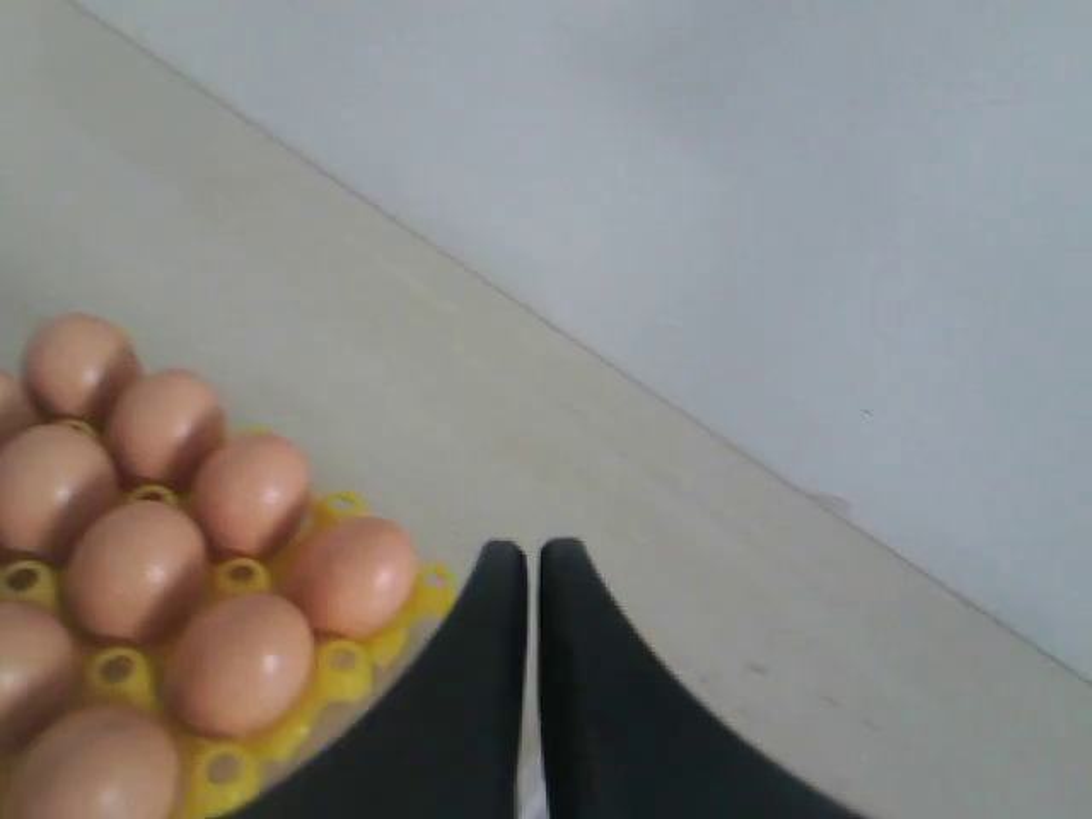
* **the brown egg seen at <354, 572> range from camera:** 292 millimetres.
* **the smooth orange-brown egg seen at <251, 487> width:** 43 millimetres.
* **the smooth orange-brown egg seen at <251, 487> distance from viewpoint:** 304 millimetres.
